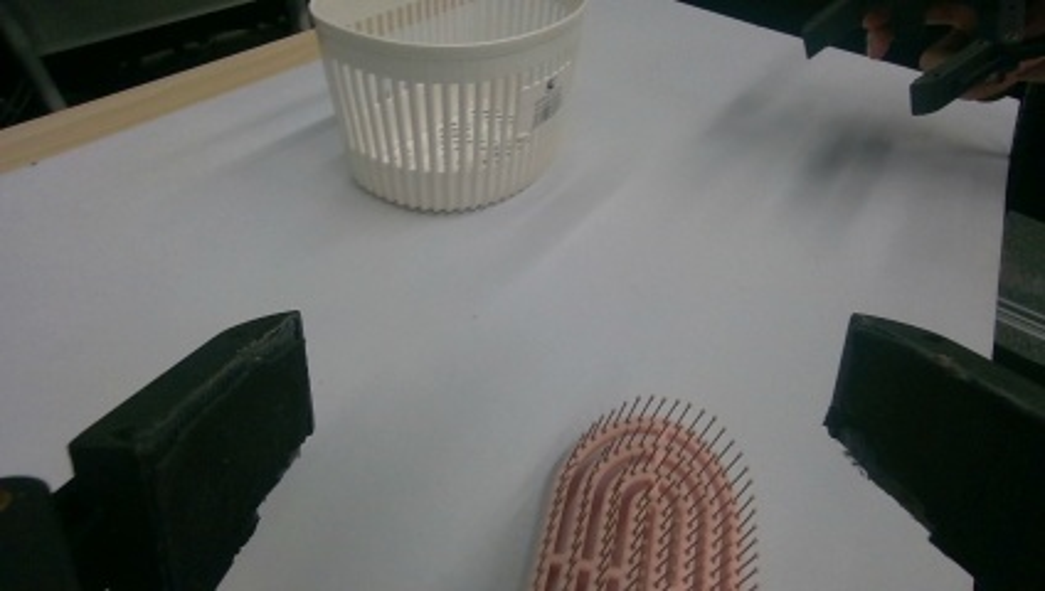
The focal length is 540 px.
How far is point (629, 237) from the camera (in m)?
0.323
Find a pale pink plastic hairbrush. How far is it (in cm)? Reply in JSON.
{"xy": [651, 506], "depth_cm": 19.7}
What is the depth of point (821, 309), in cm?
29.4
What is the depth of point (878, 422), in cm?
7.8
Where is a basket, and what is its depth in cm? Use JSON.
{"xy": [447, 67], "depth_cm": 24.6}
